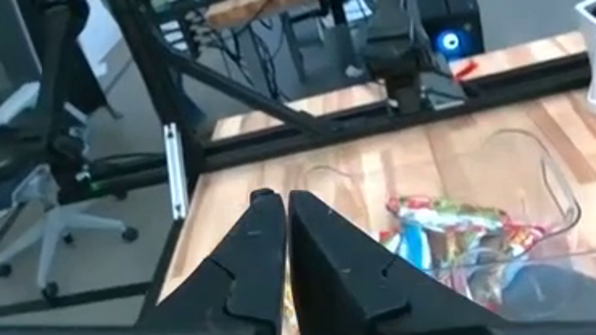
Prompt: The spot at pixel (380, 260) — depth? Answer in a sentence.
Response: From where the picture was taken, the spot at pixel (380, 260) is about 0.08 meters away.

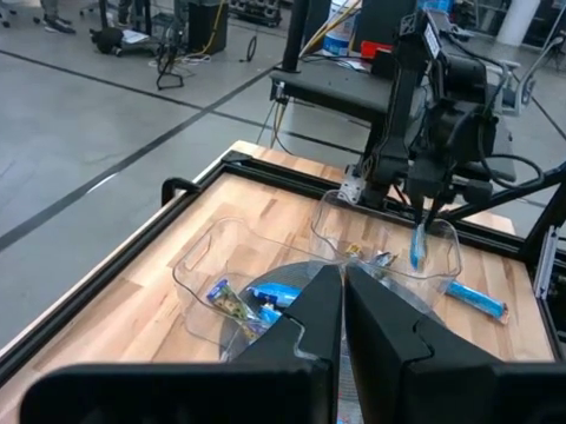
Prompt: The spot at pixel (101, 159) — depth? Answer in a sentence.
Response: From where the picture was taken, the spot at pixel (101, 159) is about 2.48 meters away.

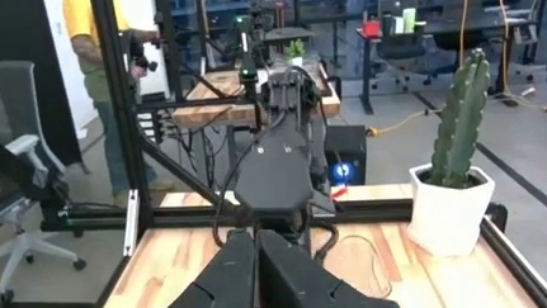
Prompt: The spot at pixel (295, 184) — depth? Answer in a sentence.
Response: From where the picture was taken, the spot at pixel (295, 184) is about 0.36 meters away.

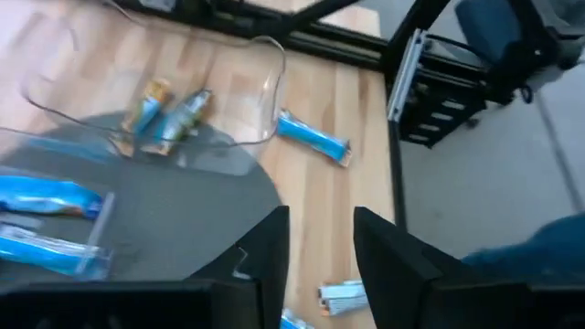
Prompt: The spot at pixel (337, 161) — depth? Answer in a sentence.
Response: From where the picture was taken, the spot at pixel (337, 161) is about 0.46 meters away.

